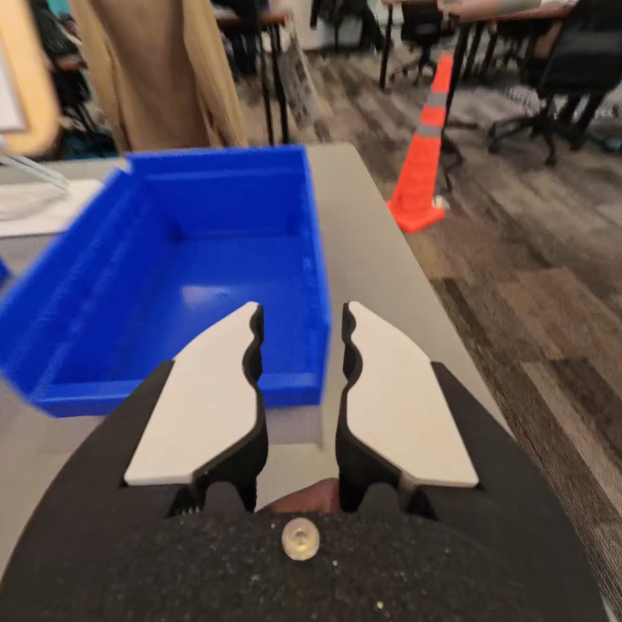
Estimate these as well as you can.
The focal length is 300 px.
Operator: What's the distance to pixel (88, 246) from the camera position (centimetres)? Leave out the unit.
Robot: 27.8
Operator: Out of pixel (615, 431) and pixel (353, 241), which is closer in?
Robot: pixel (353, 241)
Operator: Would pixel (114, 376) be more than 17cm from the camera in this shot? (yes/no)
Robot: Yes
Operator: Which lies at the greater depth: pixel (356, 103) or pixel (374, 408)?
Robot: pixel (356, 103)
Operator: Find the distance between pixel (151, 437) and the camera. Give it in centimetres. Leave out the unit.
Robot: 6.7
